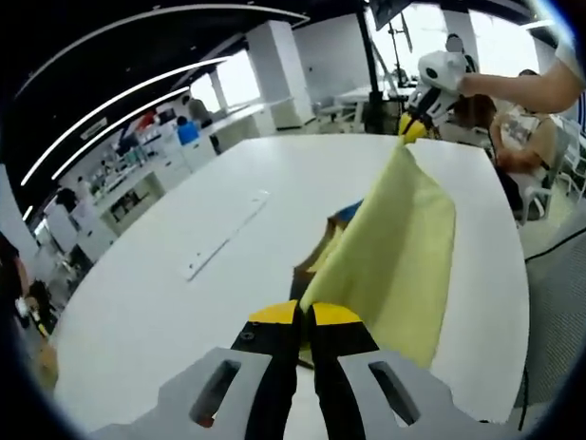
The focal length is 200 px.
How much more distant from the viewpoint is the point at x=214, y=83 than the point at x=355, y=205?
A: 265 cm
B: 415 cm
B
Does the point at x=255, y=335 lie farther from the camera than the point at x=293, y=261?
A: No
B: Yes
A
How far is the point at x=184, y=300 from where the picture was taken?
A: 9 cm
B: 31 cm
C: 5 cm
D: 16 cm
B
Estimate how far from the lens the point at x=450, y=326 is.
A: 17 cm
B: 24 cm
A
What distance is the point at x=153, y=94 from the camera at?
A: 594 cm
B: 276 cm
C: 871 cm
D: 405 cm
D
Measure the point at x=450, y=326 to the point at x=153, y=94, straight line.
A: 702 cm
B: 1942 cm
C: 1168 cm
A
